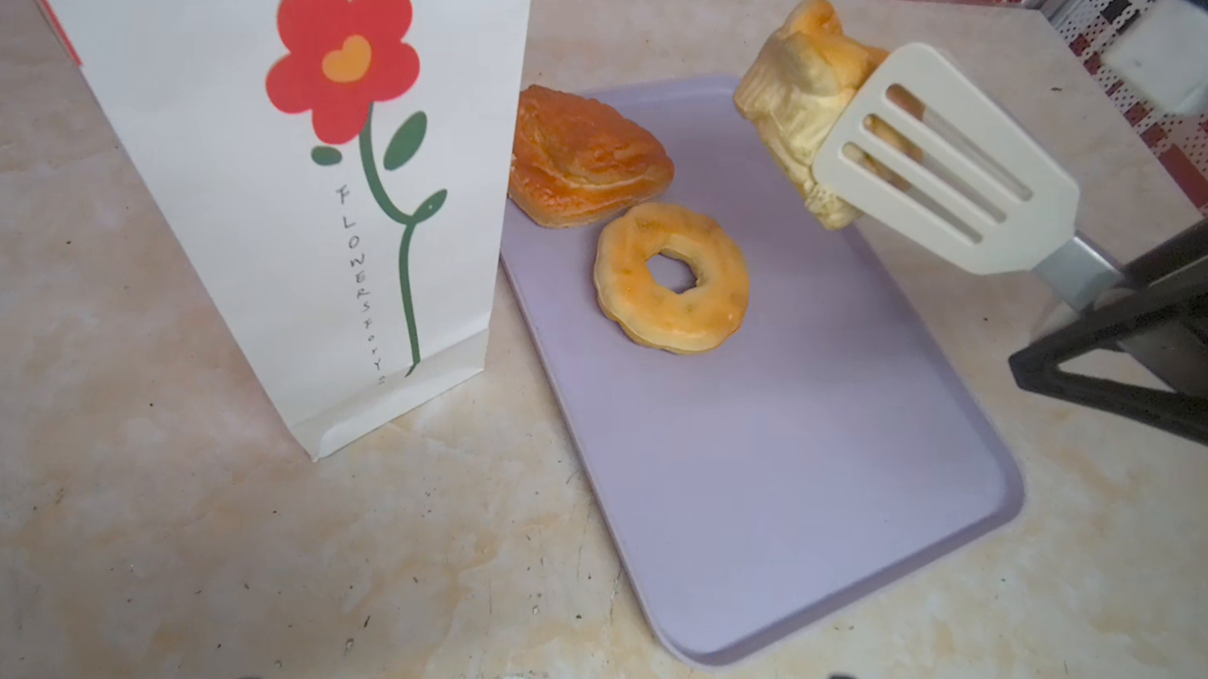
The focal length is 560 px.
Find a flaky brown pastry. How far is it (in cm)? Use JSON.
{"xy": [584, 158], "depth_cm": 36.1}
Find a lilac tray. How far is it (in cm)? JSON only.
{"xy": [814, 462], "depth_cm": 34.3}
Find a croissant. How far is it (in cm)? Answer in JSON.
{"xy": [801, 97], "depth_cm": 20.9}
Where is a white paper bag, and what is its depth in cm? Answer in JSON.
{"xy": [287, 158], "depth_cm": 15.0}
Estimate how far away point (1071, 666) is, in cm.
31.8
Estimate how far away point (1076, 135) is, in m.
0.55
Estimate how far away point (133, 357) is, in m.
0.31
